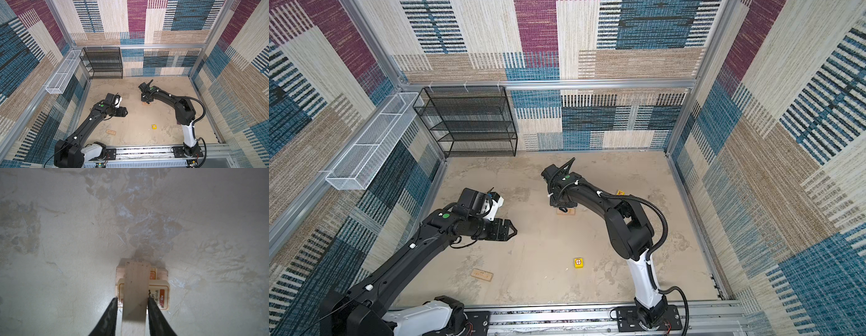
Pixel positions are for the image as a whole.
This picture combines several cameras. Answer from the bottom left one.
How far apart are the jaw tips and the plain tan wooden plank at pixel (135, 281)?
Around 0.9 in to the plain tan wooden plank at pixel (135, 281).
